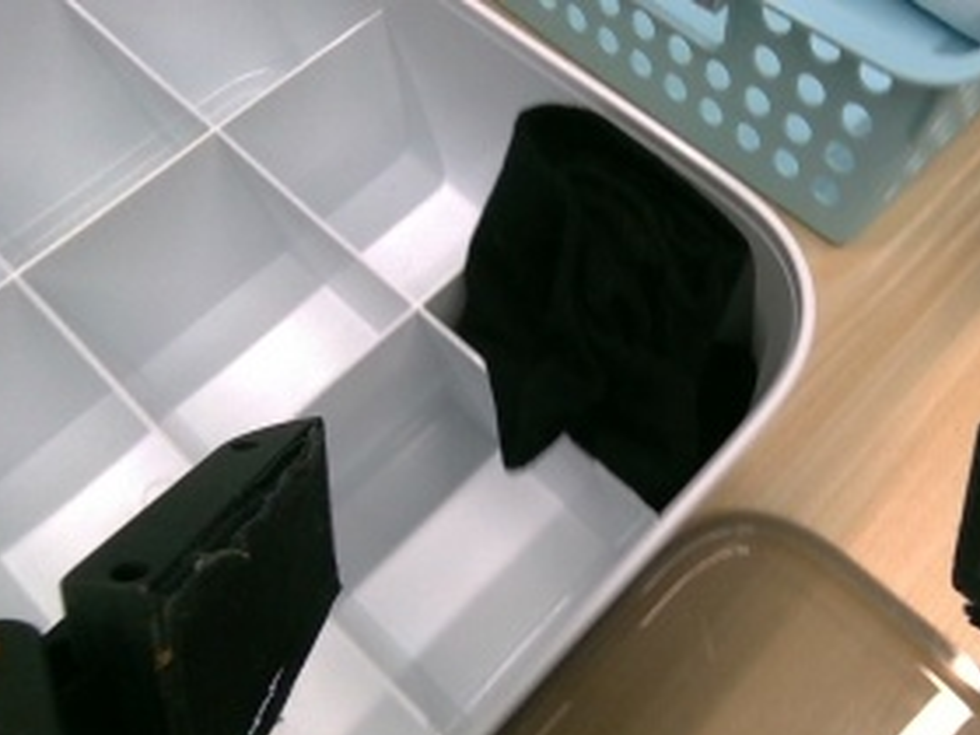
[request] Quick check: is the folded black cloth at (607,330) more than 2in wide?
a) No b) Yes
[reply] b
[request] which direction does the folded black cloth at (607,330) need to be dragged to reach the white divided tray at (99,264), right or left?
a) left b) right
[reply] a
